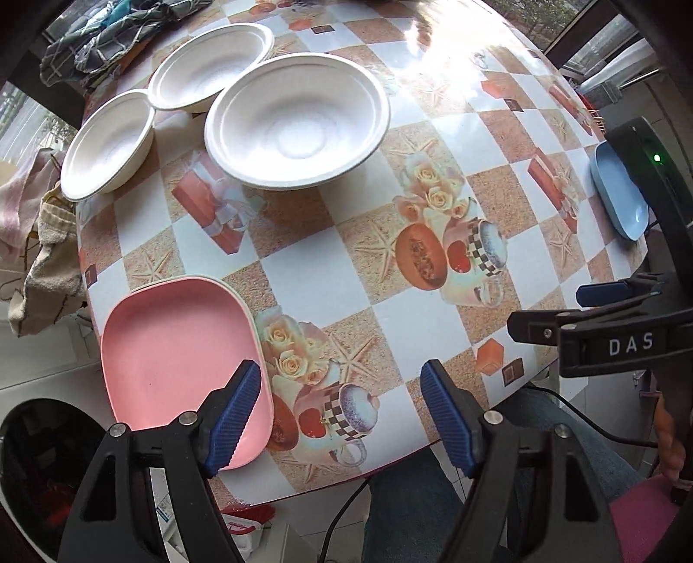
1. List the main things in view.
white bowls, pink plate, blue dish, patterned table, cloths, grippers
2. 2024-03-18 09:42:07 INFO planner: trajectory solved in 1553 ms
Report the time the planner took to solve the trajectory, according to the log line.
1553 ms
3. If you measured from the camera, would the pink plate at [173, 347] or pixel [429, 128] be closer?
The pink plate at [173, 347], by the look of it.
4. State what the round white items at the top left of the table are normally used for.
holding food
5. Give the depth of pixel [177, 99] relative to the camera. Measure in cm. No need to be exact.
18 cm.
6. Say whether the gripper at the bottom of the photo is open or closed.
The gripper is open.
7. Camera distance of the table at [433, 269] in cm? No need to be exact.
21 cm, roughly.
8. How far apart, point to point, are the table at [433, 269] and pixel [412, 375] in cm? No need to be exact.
The distance is about 9 cm.
